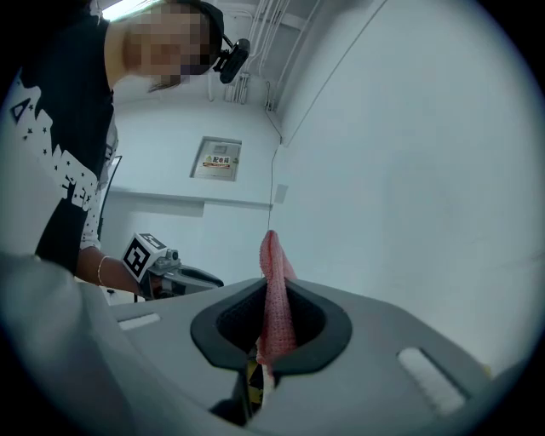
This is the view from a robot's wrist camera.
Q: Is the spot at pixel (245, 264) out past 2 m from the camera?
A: No
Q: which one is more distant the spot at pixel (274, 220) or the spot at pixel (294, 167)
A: It's the spot at pixel (274, 220).
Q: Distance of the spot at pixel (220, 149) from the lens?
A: About 1.28 m.
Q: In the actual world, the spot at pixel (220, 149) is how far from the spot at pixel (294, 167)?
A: Just about 0.85 m.
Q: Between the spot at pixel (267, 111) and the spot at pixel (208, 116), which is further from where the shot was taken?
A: The spot at pixel (267, 111) is deeper.
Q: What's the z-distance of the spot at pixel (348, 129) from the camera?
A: Estimated at 0.50 m.
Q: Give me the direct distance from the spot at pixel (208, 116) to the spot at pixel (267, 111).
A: About 0.84 m, straight-line.
